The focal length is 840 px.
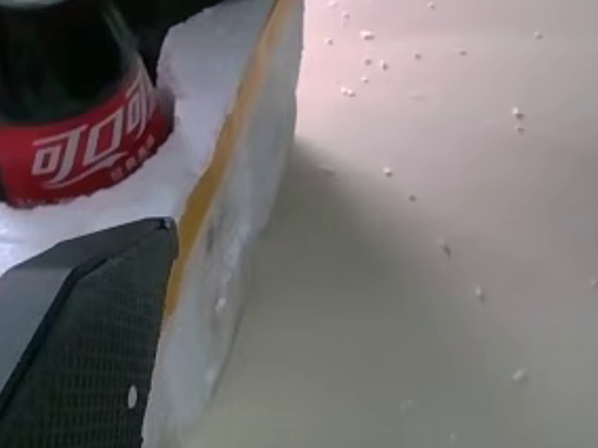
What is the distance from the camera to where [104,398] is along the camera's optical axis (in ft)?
0.270

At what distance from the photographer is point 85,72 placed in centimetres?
20.3

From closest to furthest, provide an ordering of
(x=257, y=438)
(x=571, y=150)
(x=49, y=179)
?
(x=49, y=179), (x=257, y=438), (x=571, y=150)

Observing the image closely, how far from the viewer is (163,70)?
0.241 m

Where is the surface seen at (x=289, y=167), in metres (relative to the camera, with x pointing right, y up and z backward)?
(-0.003, 0.023, -0.341)

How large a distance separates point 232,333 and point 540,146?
156 mm

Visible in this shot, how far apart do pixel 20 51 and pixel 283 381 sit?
0.136 m

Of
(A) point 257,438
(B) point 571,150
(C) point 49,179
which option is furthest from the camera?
(B) point 571,150

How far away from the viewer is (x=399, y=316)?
29.2cm

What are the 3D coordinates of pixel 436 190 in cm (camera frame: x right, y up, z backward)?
(5.6, 1.4, -33.1)

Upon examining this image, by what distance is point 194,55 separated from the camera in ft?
0.785

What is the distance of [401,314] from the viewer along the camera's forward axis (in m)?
0.292

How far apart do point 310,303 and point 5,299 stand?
222 mm

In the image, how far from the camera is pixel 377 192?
1.086 ft

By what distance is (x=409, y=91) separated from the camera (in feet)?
1.217

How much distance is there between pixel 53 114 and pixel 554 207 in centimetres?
20.2

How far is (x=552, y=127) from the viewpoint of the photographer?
0.355 meters

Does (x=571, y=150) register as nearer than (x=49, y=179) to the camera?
No

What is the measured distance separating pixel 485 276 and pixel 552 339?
0.034 meters

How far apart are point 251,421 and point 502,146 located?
16.0 centimetres

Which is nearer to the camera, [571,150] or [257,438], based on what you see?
[257,438]

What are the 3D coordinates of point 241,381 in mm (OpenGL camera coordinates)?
(-18, -51, -277)
